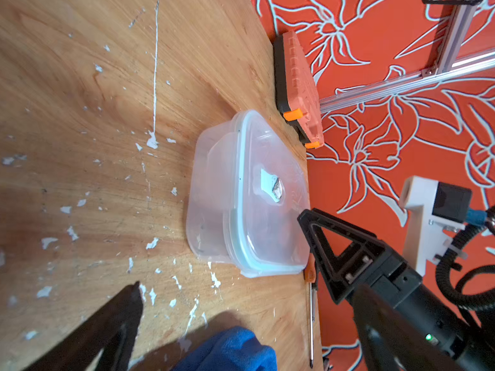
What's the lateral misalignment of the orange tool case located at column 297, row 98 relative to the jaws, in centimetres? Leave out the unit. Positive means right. 11.1
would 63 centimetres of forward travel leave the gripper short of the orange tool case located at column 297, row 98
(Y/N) N.
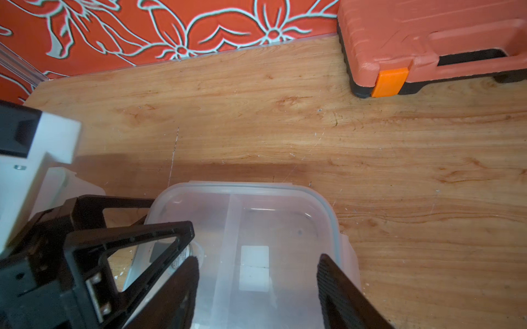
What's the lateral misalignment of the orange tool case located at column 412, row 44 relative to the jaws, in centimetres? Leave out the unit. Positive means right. 20.4
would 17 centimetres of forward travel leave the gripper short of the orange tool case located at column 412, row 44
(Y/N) Y.
